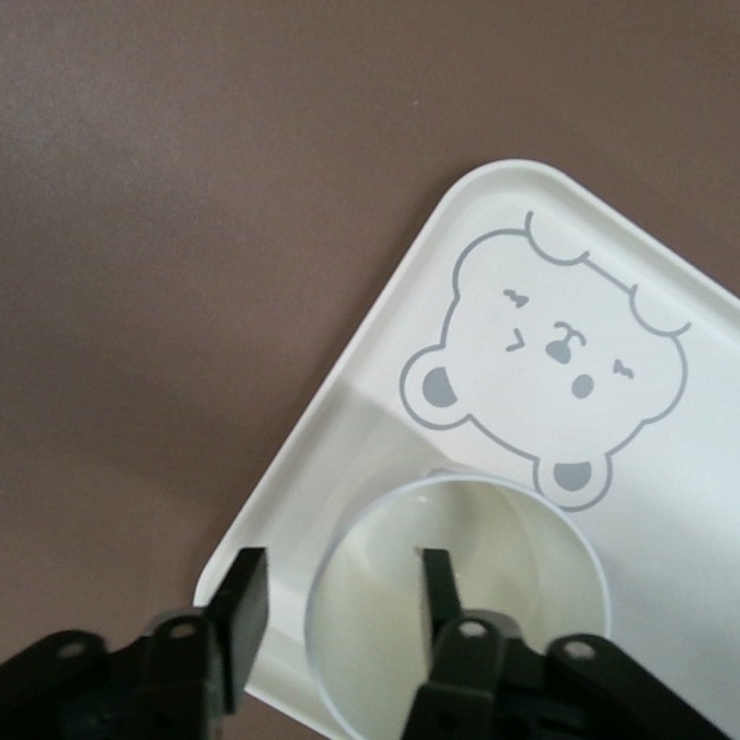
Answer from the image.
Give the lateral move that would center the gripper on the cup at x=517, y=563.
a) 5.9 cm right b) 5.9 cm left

a

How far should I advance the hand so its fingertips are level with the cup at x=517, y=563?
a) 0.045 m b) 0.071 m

a

